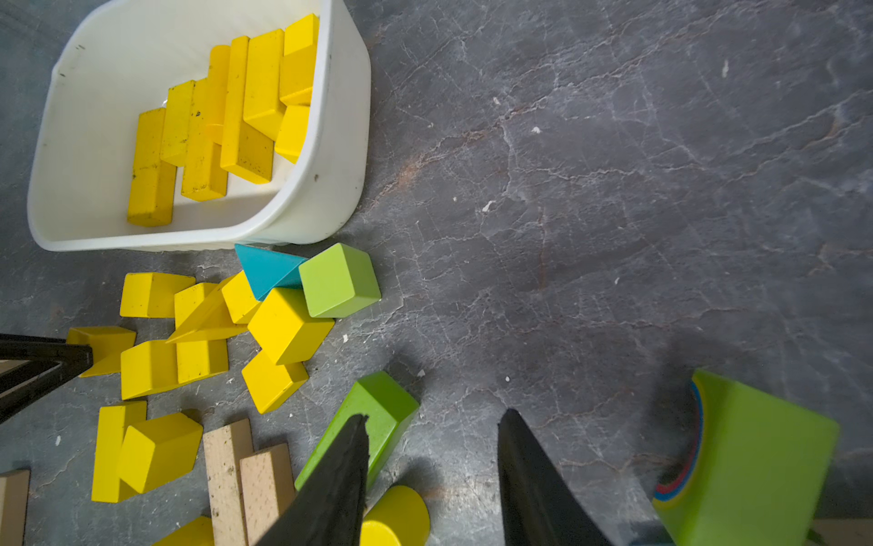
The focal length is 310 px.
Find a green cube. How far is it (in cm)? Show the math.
Position in the image: (341, 287)
Edges: (304, 291), (373, 270)
Size in the image = sqrt((373 - 304)**2 + (291 - 270)**2) = 72 px
True size ~ 4.0 cm
Depth = focal length * true size / size in the image = 310 * 4.0 / 72 = 17.2 cm
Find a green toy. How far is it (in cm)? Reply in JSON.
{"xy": [744, 492], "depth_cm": 10.0}
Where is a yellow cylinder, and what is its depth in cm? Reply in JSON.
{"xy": [398, 520], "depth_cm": 14.2}
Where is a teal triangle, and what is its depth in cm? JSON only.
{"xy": [268, 266], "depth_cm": 18.0}
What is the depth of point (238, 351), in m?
0.22
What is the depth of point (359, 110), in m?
0.18
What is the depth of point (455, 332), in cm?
16.9
